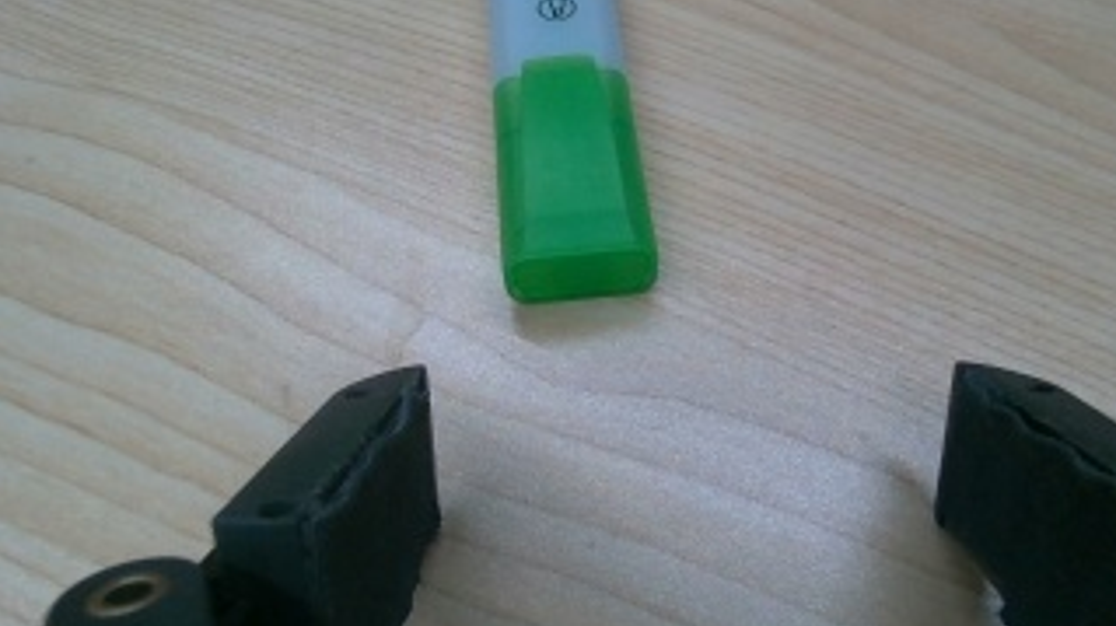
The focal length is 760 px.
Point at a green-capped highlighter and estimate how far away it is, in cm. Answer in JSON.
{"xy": [575, 194], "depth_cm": 11.9}
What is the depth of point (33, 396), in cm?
11.8
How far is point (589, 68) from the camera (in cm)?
13.2
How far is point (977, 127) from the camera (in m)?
0.147
